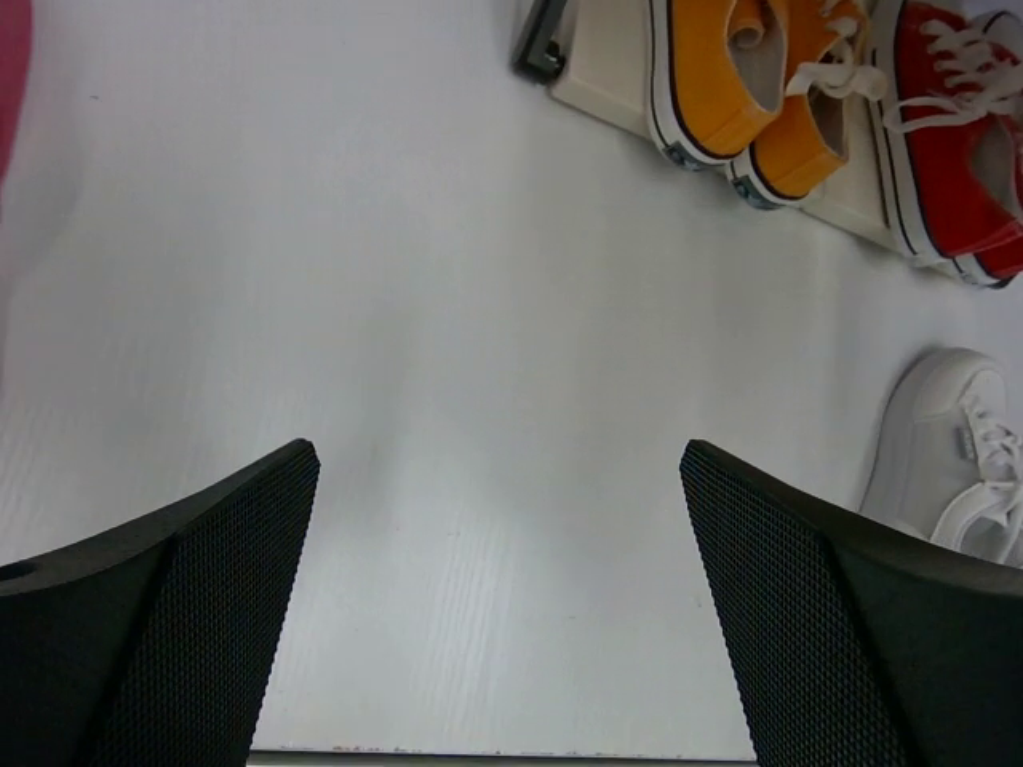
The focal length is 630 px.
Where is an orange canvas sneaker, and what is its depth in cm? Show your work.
Pixel: (715, 48)
Endpoints: (649, 84), (782, 84)
Span in the image = 782 - 649 = 133 px
Actual span ≈ 7.9 cm
Depth = focal length · actual span / span in the image = 630 · 7.9 / 133 = 37.4 cm
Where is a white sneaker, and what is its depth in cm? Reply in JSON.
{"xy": [947, 486], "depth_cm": 46.4}
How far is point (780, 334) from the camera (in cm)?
47.8
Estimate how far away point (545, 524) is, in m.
0.378
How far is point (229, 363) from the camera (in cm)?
31.2
